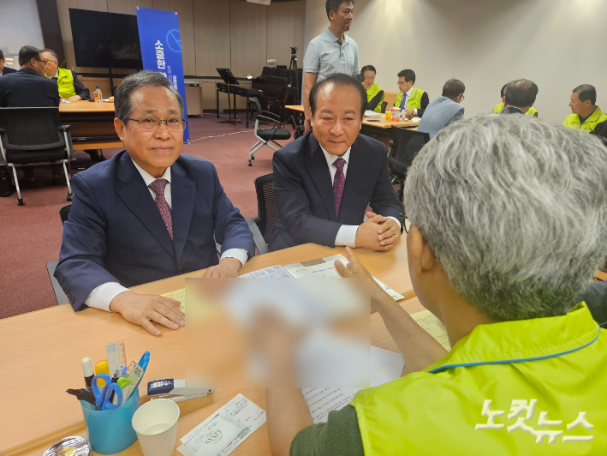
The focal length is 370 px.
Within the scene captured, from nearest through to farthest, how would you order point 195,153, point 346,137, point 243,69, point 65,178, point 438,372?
point 438,372 < point 346,137 < point 65,178 < point 195,153 < point 243,69

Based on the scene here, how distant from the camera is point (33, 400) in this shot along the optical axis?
0.84 m

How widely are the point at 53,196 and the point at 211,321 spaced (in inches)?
182

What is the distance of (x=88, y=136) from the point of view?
5335mm

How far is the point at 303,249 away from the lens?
1.61m

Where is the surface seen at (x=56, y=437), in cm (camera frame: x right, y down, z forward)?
(-51, 43, 76)

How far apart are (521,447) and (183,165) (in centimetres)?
149

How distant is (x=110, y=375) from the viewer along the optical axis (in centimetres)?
74

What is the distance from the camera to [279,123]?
19.4 ft

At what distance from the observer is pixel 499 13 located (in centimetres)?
641

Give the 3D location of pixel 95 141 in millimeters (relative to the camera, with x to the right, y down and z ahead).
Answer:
(-2939, -1215, 5269)

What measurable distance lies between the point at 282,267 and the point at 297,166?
614mm

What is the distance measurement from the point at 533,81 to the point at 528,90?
2.64m

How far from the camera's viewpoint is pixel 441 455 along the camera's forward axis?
0.49m

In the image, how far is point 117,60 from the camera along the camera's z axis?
886 cm

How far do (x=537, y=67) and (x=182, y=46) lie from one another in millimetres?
8334

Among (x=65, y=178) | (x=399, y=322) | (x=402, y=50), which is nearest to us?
(x=399, y=322)

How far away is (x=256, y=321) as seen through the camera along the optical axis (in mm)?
785

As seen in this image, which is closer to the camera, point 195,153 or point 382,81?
point 195,153

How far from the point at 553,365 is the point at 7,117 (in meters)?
5.07

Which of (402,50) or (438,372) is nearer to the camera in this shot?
(438,372)

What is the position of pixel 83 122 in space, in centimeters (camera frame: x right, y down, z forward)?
(-312, -150, 528)
